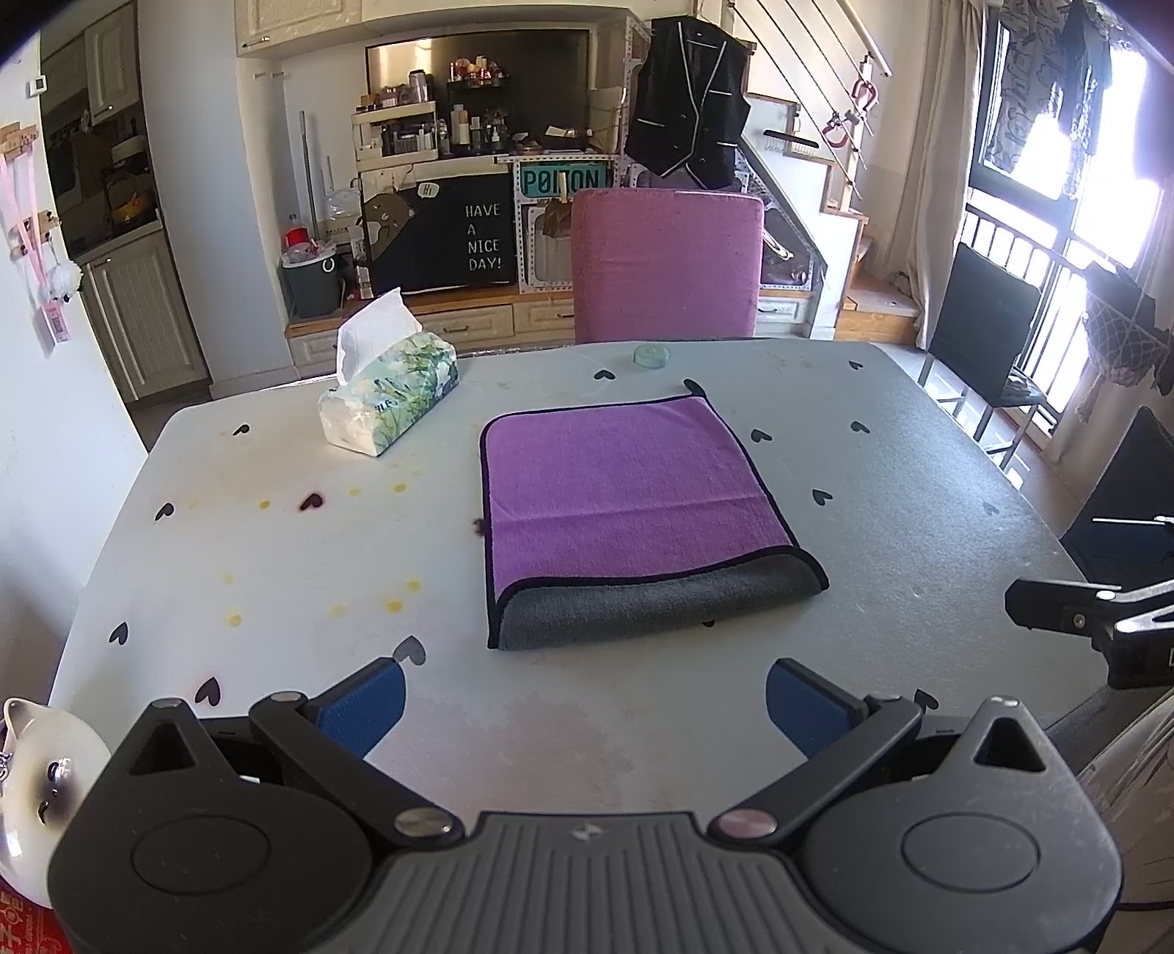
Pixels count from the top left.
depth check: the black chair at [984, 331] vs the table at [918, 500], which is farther the black chair
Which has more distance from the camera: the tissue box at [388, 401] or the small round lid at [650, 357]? the small round lid
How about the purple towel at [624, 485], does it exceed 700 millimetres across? no
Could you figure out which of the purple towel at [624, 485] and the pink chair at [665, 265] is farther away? the pink chair
